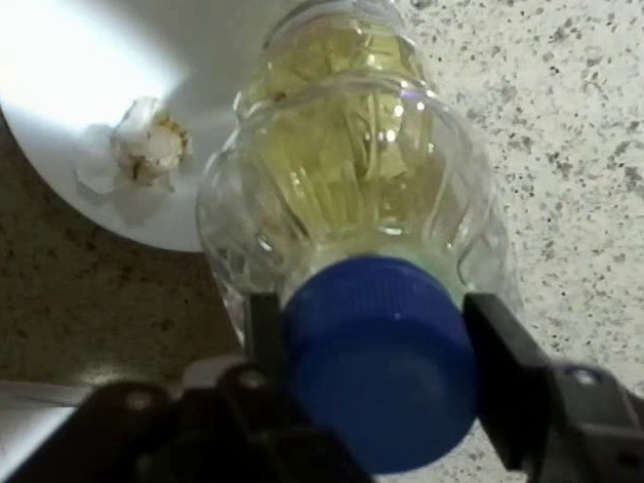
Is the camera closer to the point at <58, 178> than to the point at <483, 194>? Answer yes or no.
No.
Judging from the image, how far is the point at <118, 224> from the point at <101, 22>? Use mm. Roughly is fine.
121
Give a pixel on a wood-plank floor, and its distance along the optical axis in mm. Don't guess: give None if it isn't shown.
None
